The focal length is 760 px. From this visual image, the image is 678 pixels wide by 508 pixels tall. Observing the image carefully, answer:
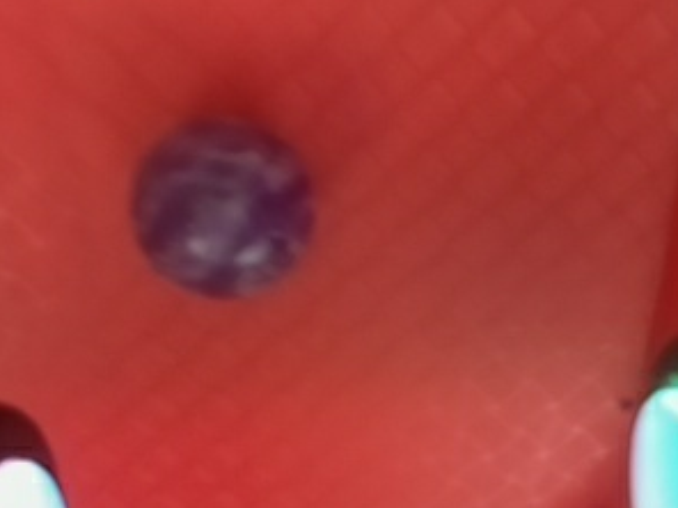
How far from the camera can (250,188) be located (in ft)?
0.33

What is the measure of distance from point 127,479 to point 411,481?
5.5 cm

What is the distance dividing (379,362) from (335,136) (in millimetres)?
44

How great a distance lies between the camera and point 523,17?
11.8cm

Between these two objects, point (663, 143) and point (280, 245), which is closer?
point (280, 245)

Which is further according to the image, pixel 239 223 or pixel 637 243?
pixel 637 243

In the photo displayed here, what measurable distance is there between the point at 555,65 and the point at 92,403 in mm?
101

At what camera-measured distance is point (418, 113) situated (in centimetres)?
12.2

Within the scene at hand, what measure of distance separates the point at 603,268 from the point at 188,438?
0.08 metres

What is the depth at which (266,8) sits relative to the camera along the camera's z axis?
0.11 m

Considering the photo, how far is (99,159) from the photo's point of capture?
4.76 inches

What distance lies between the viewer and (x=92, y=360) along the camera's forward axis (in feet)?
0.44

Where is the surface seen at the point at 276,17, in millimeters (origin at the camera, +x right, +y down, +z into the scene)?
(-10, -36, 114)

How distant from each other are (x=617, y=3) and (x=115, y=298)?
0.319 ft

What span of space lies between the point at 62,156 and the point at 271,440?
0.212ft

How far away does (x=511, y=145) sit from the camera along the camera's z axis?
0.413ft

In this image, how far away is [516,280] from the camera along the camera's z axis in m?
0.14

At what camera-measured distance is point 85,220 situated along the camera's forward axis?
125 mm

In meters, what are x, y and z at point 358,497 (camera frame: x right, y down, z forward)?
(0.004, 0.048, 0.153)

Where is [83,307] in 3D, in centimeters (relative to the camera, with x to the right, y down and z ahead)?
(-4.4, 0.9, 13.1)
